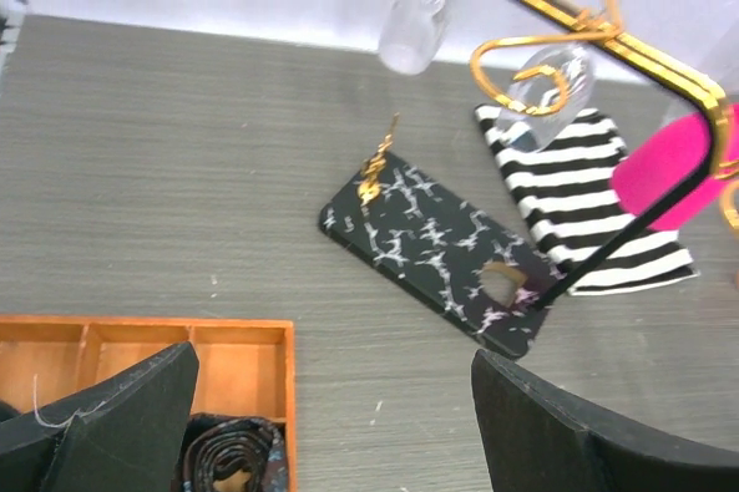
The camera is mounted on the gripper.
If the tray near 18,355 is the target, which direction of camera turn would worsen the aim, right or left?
right
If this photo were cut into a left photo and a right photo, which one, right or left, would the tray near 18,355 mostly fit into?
left
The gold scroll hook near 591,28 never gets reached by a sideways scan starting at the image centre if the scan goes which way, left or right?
left
